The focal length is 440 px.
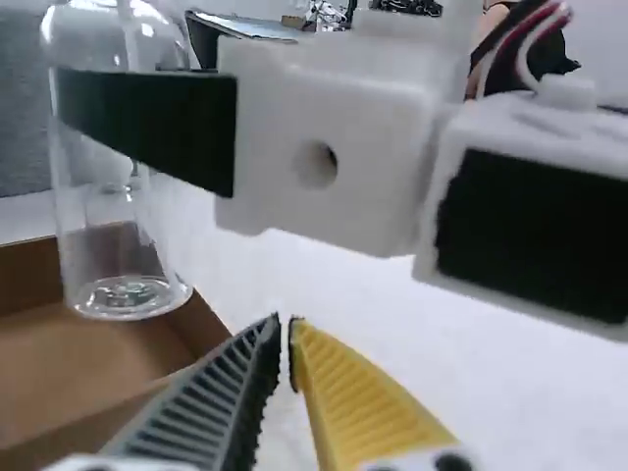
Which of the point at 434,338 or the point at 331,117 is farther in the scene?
the point at 434,338

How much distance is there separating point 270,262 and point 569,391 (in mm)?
257

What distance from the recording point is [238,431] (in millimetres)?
88

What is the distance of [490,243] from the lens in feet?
0.246

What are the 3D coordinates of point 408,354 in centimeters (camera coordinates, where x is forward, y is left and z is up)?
(33.2, -6.9, -8.9)

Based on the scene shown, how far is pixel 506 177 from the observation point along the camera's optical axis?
0.071 m

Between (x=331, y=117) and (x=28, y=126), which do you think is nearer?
(x=331, y=117)

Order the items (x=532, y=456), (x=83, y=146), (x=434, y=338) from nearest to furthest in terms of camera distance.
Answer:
(x=83, y=146) < (x=532, y=456) < (x=434, y=338)

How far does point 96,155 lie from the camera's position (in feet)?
0.462

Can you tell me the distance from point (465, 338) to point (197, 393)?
0.302m

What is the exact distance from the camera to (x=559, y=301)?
7.2cm

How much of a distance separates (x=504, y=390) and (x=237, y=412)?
27.4cm

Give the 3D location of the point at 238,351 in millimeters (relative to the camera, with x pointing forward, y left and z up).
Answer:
(109, 19, -29)

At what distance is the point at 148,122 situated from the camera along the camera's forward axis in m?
0.101

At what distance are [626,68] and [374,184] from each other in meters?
1.865

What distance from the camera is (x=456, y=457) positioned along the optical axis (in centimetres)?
7.7

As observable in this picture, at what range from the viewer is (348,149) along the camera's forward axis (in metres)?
0.083

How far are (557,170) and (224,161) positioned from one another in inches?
2.48

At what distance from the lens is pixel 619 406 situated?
0.303m

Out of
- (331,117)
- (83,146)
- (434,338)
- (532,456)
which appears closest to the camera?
(331,117)

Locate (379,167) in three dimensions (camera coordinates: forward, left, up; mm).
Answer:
(81, -12, 12)

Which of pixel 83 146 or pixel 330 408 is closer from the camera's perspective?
pixel 330 408

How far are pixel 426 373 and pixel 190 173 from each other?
0.874 ft
